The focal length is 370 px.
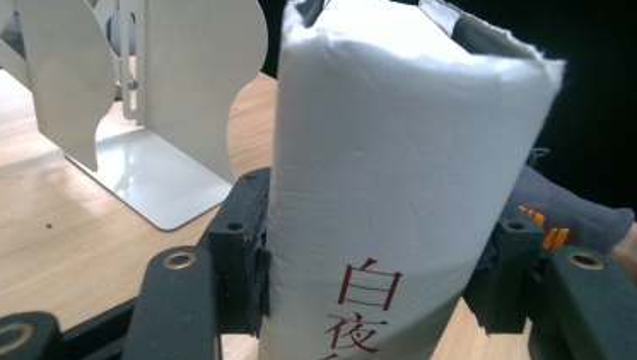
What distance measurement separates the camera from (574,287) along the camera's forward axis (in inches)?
2.39

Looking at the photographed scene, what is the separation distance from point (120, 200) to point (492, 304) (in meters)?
0.294

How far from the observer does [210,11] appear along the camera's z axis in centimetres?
28.5

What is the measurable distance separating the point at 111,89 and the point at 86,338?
21.3 centimetres

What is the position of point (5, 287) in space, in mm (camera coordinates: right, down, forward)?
(-185, 64, 219)

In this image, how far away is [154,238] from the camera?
278 millimetres

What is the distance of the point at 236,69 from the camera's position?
0.964 feet

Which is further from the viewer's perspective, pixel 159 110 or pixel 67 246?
pixel 159 110

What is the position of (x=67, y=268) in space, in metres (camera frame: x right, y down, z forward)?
(-0.162, 0.057, 0.239)

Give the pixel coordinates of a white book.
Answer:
(400, 164)

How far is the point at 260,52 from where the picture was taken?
0.909ft

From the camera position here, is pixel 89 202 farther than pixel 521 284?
Yes

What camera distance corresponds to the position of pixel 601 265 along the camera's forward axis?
66 mm

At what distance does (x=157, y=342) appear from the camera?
51 millimetres

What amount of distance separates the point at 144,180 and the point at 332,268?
0.959ft

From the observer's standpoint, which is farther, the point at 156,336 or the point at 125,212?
the point at 125,212

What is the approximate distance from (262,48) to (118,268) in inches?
7.29

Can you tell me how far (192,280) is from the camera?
6.4 centimetres
